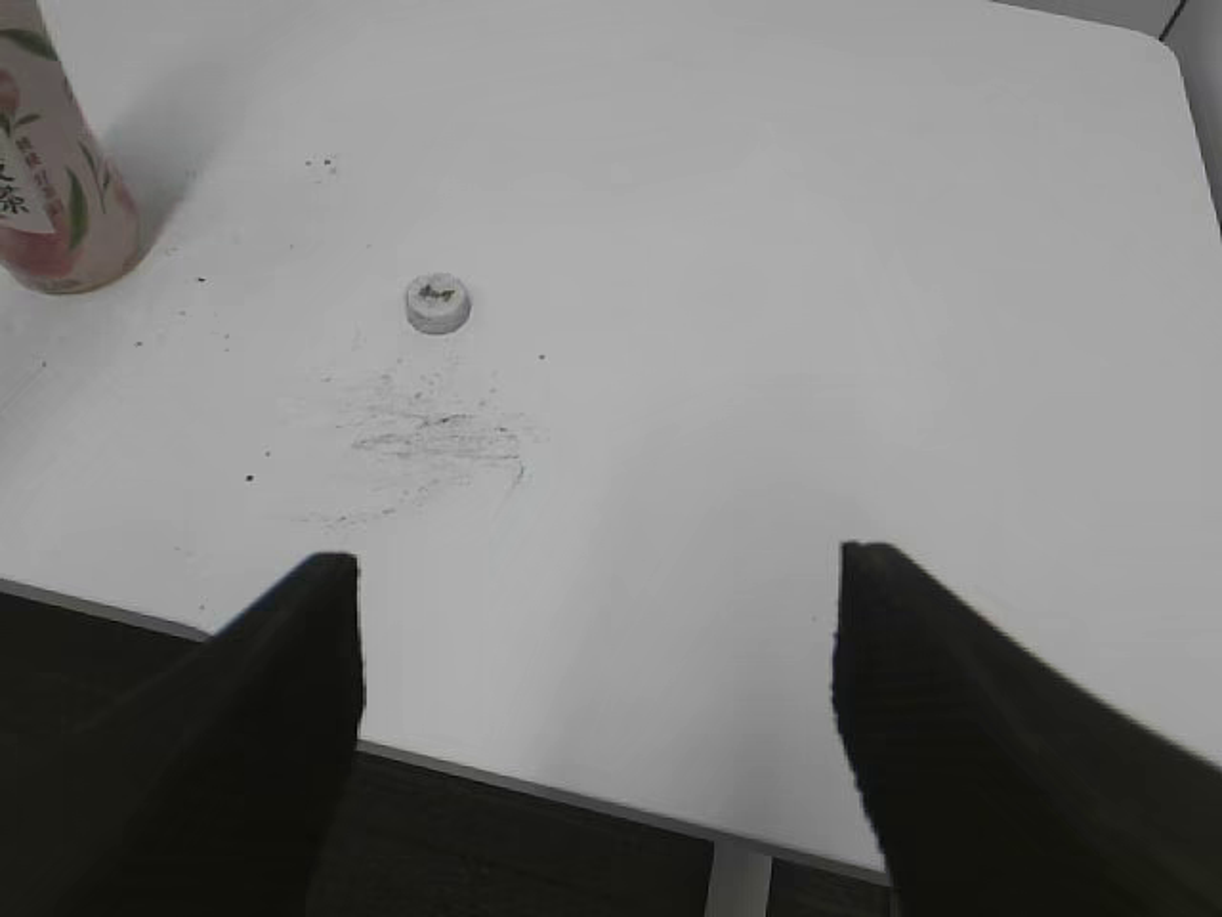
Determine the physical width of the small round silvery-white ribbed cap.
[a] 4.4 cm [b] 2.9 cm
b
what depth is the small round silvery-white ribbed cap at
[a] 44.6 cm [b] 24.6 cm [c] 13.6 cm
a
